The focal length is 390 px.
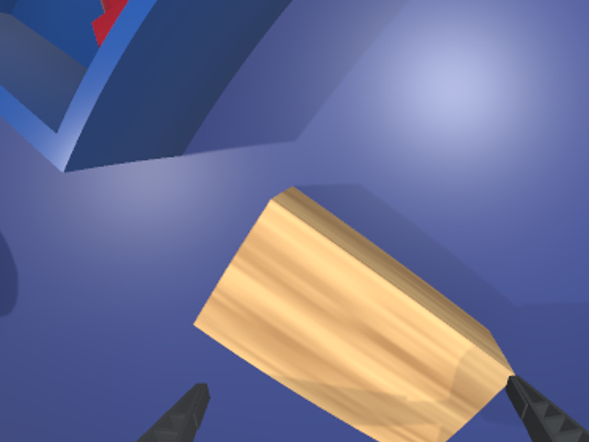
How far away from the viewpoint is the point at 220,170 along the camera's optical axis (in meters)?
0.163

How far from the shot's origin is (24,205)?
0.185 meters

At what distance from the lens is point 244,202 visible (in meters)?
0.163

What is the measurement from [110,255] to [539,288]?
0.201 meters

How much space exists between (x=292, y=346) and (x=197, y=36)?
0.343 ft

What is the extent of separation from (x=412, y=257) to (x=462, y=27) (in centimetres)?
9.7

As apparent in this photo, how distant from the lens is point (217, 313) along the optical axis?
132mm

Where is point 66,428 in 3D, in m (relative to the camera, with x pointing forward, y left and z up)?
(0.217, 0.163, -0.137)

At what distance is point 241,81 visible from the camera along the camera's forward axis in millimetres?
154

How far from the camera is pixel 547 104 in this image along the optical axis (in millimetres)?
134

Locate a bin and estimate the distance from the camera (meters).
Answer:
[151, 40], 0.090 meters

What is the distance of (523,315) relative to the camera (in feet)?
0.497

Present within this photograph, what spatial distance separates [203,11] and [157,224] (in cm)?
10.0

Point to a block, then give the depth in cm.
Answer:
(352,329), 12.5 cm

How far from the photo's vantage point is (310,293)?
0.125 meters

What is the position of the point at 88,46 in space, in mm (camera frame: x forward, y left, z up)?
(159, 97, 85)
